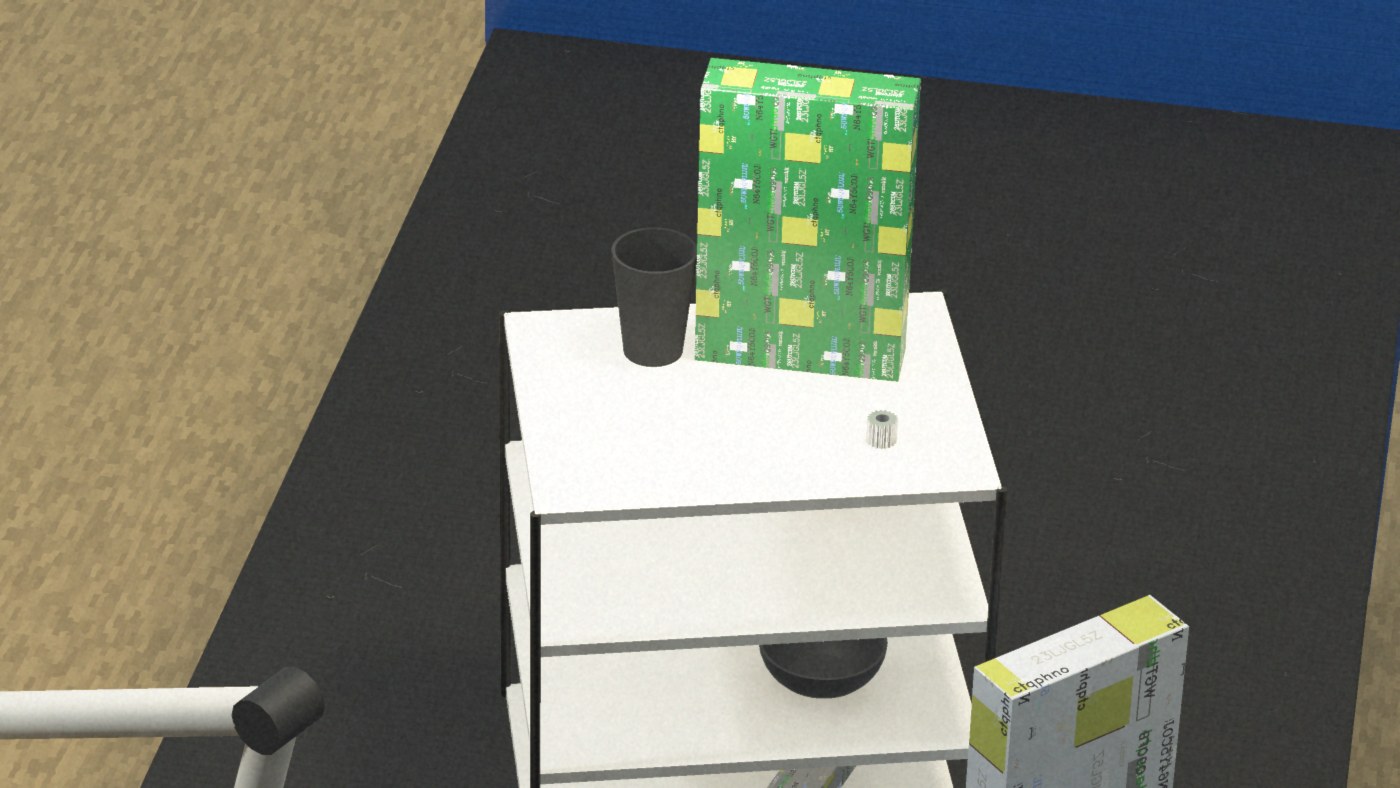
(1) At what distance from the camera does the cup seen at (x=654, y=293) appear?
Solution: 394 cm.
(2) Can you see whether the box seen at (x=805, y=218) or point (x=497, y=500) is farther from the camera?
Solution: Point (x=497, y=500).
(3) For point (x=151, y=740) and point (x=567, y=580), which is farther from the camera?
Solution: Point (x=151, y=740).
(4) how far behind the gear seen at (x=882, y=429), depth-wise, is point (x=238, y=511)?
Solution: 180 cm.
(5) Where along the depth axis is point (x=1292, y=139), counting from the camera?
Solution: 519 cm.
